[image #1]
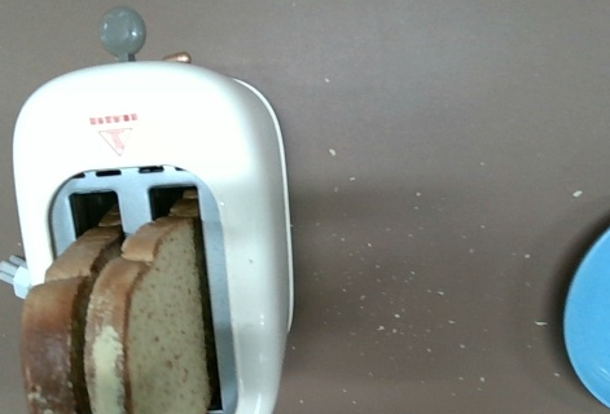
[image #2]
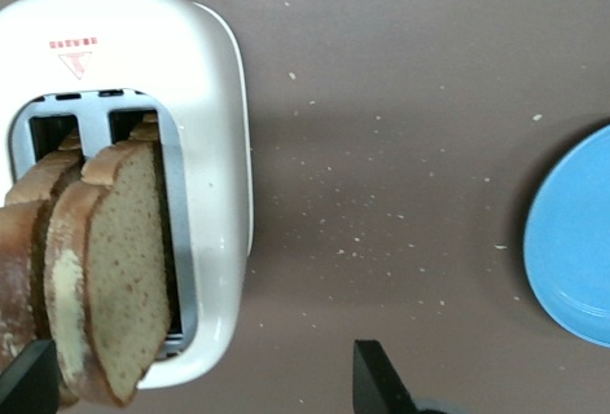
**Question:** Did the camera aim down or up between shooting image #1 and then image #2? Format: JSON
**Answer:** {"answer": "down"}

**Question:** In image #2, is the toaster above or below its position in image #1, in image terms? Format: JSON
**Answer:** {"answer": "above"}

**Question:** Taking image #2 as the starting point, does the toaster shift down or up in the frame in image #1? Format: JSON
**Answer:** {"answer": "down"}

